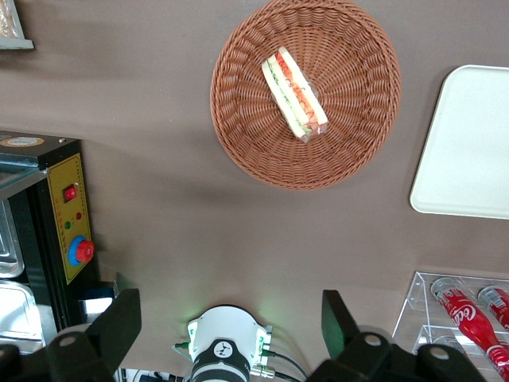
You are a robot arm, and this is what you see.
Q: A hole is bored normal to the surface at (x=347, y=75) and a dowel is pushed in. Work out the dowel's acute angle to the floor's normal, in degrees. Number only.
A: 5
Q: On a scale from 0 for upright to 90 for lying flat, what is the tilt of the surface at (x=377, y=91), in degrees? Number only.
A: 28
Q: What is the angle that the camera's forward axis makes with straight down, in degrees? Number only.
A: 23
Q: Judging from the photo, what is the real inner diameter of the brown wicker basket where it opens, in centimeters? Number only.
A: 27.4
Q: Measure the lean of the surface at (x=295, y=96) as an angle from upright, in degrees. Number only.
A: 47
